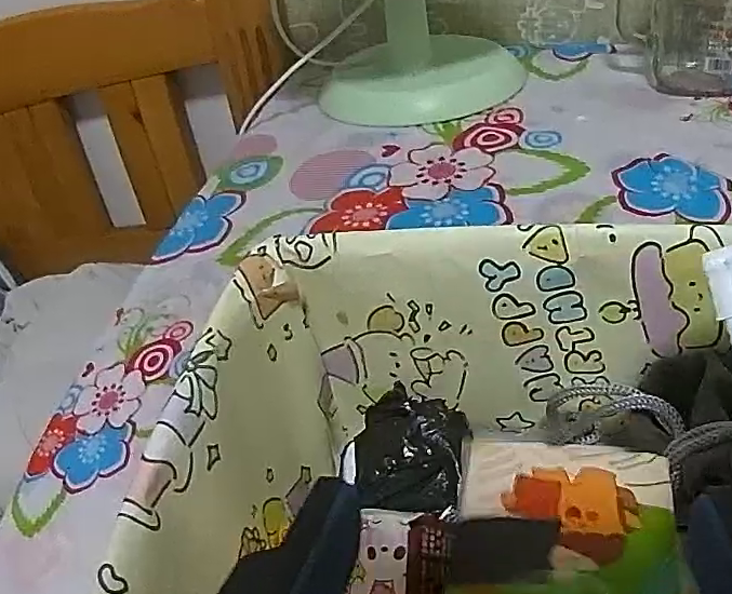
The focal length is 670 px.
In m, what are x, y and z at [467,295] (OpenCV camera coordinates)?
(0.030, 0.000, 0.192)

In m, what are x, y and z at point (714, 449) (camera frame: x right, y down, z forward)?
(0.087, 0.039, 0.148)

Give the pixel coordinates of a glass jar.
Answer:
[697, 9]

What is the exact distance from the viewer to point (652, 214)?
0.346 metres

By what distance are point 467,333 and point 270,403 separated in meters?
0.063

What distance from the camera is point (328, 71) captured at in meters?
0.611

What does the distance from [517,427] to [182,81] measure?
2.000 ft

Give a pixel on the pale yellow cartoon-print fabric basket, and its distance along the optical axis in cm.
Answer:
(406,257), 19.0 cm

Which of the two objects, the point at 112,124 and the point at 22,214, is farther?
the point at 22,214

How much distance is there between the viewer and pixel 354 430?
9.24 inches

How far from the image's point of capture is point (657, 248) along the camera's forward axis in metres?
0.173

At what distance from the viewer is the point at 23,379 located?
46.9cm

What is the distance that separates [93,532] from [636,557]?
213mm

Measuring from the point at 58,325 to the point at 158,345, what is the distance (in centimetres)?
24.9

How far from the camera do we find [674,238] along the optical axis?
171 millimetres

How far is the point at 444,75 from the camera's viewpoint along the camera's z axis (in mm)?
501

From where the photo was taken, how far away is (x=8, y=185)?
79.6 cm

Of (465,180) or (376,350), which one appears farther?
(465,180)

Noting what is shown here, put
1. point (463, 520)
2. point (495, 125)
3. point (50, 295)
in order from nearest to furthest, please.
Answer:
point (463, 520) → point (495, 125) → point (50, 295)
